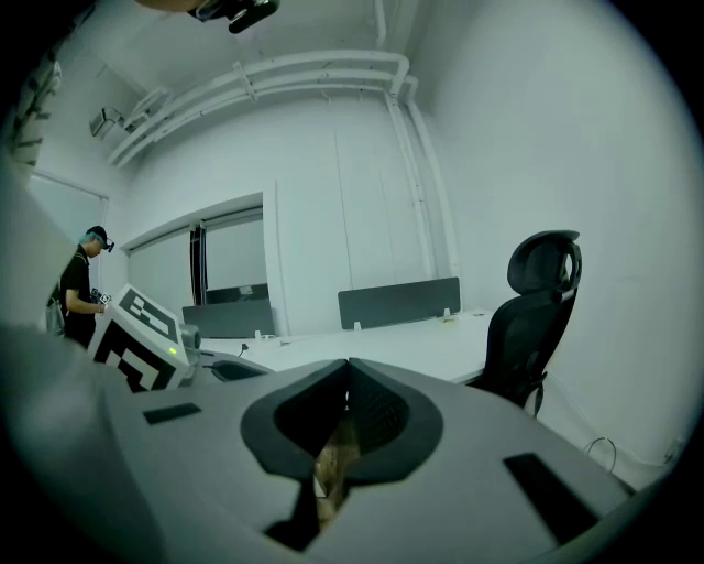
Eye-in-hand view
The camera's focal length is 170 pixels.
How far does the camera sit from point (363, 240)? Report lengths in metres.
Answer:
Its depth is about 1.107 m.
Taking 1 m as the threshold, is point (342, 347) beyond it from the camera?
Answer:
No
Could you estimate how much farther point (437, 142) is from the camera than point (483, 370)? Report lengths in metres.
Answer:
Estimated 0.673 m.
